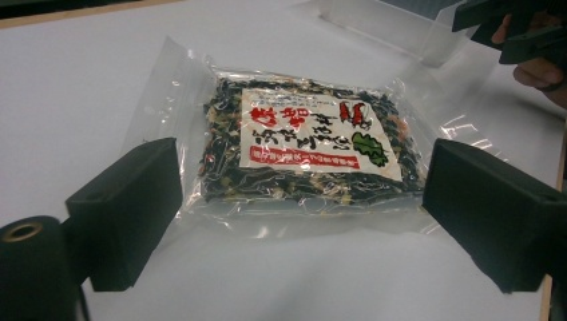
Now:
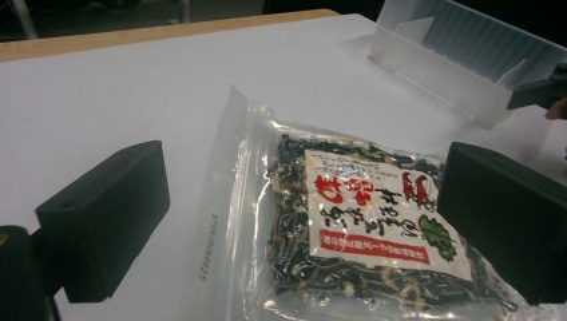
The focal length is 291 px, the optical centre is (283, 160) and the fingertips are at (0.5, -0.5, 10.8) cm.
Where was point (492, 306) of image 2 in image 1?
[419, 198]
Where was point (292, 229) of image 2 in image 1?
[223, 149]
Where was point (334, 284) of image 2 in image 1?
[263, 188]
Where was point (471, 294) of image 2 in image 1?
[398, 190]
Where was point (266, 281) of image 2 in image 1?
[197, 191]
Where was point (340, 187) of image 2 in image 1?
[275, 115]
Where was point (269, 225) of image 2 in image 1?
[202, 148]
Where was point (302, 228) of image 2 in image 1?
[234, 147]
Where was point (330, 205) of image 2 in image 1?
[263, 128]
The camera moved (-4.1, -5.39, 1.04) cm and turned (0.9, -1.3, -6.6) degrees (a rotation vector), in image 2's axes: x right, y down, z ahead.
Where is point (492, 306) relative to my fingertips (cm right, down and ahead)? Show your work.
Match in image 1: (419, 198)
Lens distortion: small
Without the rotation = (419, 198) rotated by (-0.9, 1.3, 6.6) degrees = (422, 219)
Disparity in y = 219 - 306 = -87 px
Pixels from centre = 219 - 160 = 59 px
Depth = (focal length * move down - pixels from centre * move ahead) / disparity = (291 * (-5.39) - 59 * 1.04) / (-87) = (-1568.49 - 61.36) / (-87) = -1629.85 / (-87) = 18.7 cm
Right of the camera ~ 13.6 cm
Down from the camera ~ 9.5 cm
Offset = (right, down, depth) - fingertips = (13.6, 9.5, 18.7) - (0.5, -0.5, 10.8) = (13.1, 10.0, 7.9) cm
Would closing now pinch that exact spot? no
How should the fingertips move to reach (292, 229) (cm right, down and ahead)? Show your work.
Match in image 1: (223, 149)
Lens distortion: small
Without the rotation = (223, 149) rotated by (-0.9, 1.3, 6.6) degrees = (231, 147)
Disparity in y = 147 - 229 = -82 px
Pixels from centre = 147 - 160 = -13 px
Depth = (focal length * move down - pixels from centre * move ahead) / disparity = (291 * (-5.39) - (-13) * 1.04) / (-82) = (-1568.49 - (-13.52)) / (-82) = -1554.97 / (-82) = 19.0 cm
Right of the camera = (x - centre x) * depth / focal length = (292 - 283) * 19.0 / 291 = 0.6 cm
Down from the camera = (y - centre y) * depth / focal length = (229 - 160) * 19.0 / 291 = 4.5 cm
Offset = (right, down, depth) - fingertips = (0.6, 4.5, 19.0) - (0.5, -0.5, 10.8) = (0.1, 5.0, 8.2) cm
Would closing now pinch that exact spot? no
